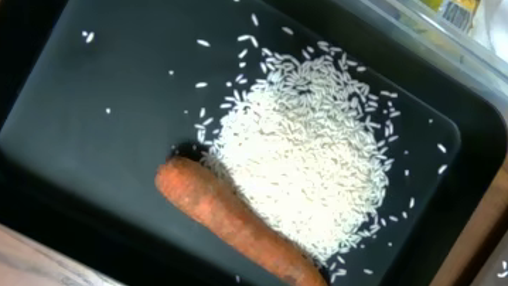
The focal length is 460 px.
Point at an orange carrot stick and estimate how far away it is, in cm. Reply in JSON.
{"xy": [195, 191], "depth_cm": 25.5}
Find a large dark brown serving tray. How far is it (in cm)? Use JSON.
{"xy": [64, 122], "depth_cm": 26.8}
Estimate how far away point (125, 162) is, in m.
0.275
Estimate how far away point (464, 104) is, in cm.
27.4
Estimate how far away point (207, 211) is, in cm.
25.9
